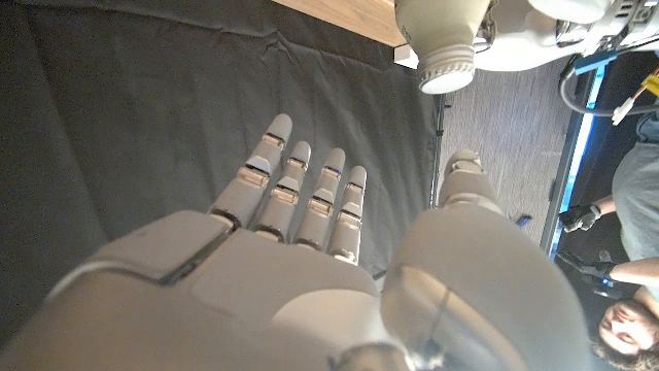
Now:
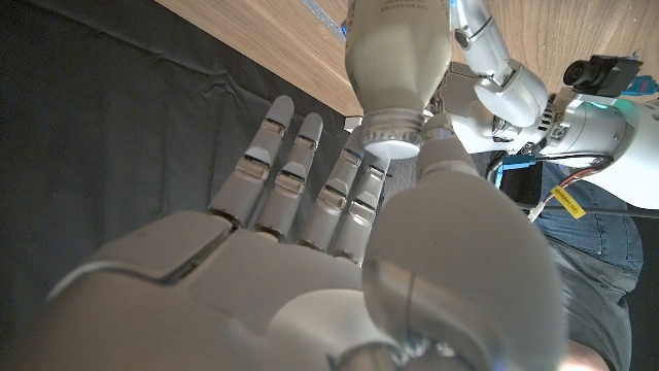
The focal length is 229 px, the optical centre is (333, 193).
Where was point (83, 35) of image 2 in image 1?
[167, 29]
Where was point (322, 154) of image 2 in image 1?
[374, 93]
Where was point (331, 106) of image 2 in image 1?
[377, 39]
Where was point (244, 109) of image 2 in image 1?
[296, 64]
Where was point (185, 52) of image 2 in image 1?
[240, 19]
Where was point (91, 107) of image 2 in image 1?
[185, 91]
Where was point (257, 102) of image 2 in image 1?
[307, 54]
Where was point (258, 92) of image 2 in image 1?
[306, 43]
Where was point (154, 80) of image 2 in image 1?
[222, 55]
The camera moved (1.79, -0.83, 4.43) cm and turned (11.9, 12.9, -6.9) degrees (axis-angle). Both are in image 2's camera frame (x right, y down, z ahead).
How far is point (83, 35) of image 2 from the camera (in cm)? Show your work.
Same point in image 1: (167, 29)
Lens distortion: small, but non-square pixels can throw off triangulation
Depth ≈ 34.8 cm
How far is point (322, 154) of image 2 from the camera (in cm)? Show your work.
Same point in image 1: (374, 93)
Lens distortion: small, but non-square pixels can throw off triangulation
Depth ≈ 76.8 cm
